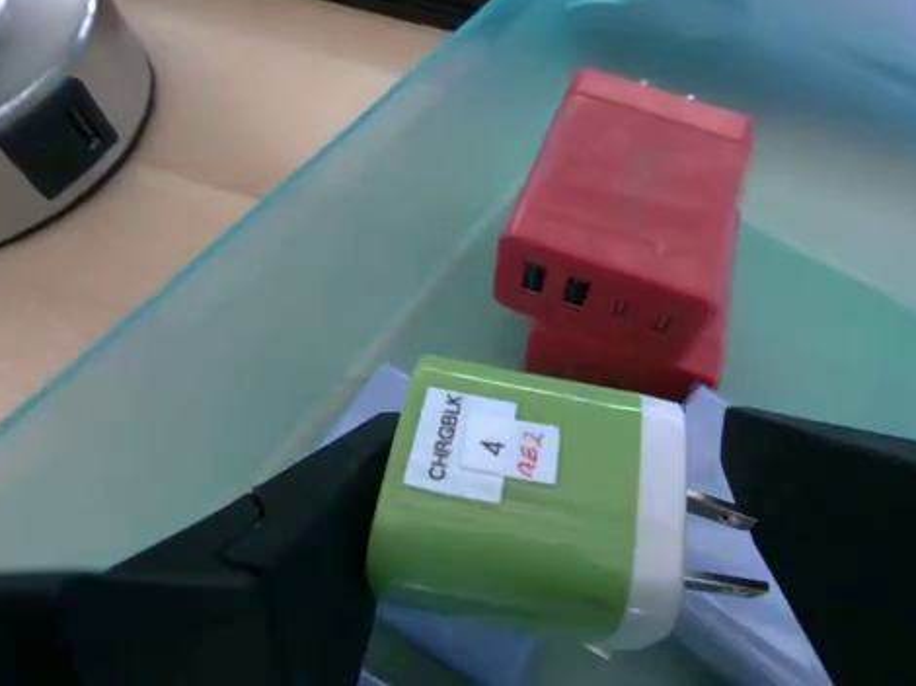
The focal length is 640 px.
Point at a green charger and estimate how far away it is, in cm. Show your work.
Location: (525, 501)
Edge pixels: (552, 637), (603, 388)
Size in pixels = sqrt((603 - 552)**2 + (637 - 388)**2) = 254 px
Physical size ~ 3.3 cm
Depth = focal length * physical size / size in pixels = 640 * 3.3 / 254 = 8.3 cm
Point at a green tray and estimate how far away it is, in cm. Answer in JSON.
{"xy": [242, 295], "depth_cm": 17.8}
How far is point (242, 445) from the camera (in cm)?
15.6
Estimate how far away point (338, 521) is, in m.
0.075
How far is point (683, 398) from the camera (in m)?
0.145
